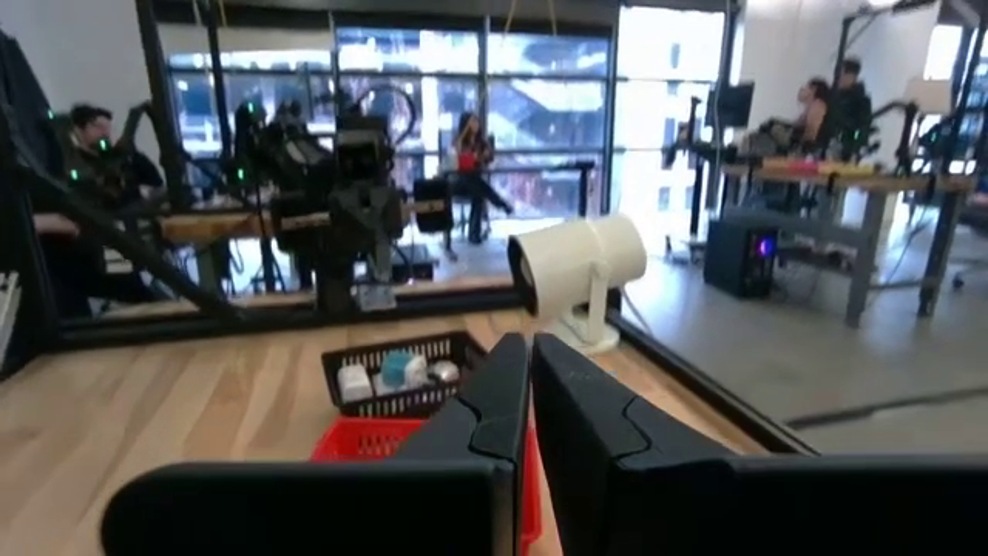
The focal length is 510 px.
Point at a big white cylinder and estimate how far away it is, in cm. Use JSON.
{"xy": [553, 254], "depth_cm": 58.8}
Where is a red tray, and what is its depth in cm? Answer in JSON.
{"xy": [358, 439], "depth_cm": 38.1}
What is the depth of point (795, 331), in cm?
270.8
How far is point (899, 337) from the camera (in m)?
2.609
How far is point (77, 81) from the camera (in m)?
2.904
